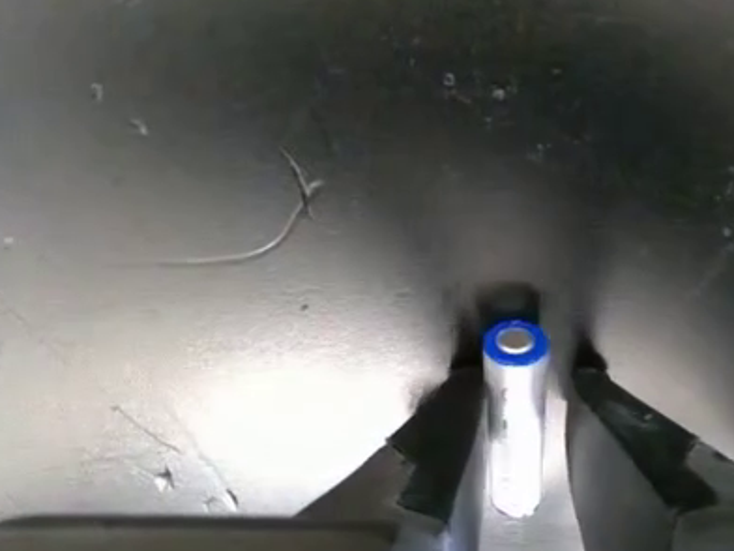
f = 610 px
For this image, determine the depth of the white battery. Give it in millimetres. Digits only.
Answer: 98
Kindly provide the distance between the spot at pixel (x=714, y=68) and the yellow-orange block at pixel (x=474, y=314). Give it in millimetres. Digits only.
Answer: Not visible.
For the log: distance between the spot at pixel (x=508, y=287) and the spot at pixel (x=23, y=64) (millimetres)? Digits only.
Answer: 71
